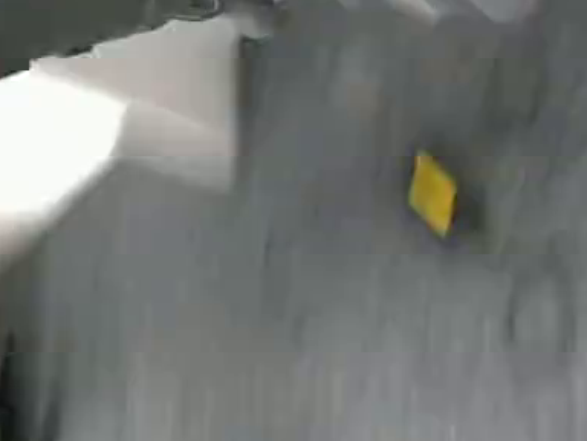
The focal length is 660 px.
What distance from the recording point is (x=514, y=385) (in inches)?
25.75

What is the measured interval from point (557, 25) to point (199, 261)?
66.2 cm

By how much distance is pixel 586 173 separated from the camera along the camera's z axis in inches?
25.81

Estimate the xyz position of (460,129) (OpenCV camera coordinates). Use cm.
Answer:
(20.7, -11.3, 79.2)

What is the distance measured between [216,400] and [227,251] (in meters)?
0.228

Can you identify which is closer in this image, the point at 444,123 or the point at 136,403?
the point at 444,123

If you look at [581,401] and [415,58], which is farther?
[415,58]

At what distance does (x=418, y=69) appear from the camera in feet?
2.848

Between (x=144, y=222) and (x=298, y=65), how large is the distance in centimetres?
42.9

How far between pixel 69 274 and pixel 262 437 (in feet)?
2.242

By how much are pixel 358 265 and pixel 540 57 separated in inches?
13.48

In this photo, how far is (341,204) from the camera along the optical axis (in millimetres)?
909

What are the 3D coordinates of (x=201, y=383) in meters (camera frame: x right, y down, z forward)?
(-0.138, 0.247, 1.024)

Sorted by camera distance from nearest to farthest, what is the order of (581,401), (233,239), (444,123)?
(581,401) → (444,123) → (233,239)

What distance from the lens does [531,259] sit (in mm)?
677

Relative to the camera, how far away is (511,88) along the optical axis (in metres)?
0.752

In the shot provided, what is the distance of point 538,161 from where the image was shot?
2.299ft

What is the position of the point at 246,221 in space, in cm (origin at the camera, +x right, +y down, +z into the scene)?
(-7.0, 0.1, 104.7)

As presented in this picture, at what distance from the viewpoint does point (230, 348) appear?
3.259ft

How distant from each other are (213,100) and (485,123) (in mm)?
535

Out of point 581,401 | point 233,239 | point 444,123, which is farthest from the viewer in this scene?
point 233,239

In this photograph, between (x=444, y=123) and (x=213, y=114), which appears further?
(x=213, y=114)

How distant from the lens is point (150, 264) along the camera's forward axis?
120.5 cm
